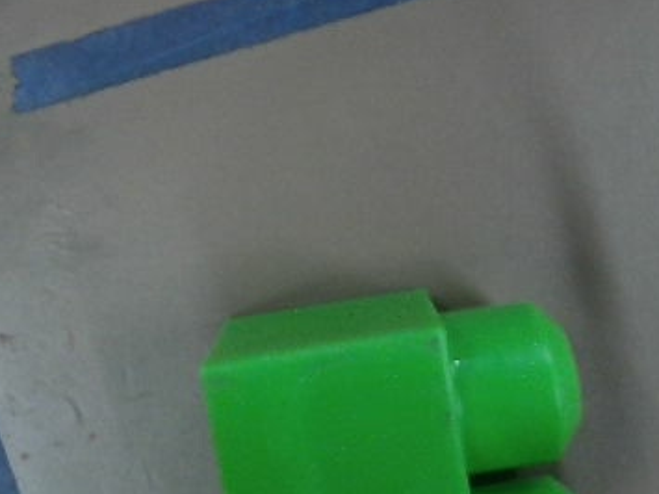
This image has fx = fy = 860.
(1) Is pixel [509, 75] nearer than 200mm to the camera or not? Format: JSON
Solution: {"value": true}
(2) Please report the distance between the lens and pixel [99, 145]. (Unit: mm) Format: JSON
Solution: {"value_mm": 158}
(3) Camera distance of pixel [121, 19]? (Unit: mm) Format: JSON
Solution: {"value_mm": 155}
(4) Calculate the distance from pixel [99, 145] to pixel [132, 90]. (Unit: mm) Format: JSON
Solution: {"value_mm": 12}
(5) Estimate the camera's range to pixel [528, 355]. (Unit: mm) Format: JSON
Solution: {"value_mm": 137}
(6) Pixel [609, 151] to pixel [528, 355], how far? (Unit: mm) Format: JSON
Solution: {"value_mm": 44}
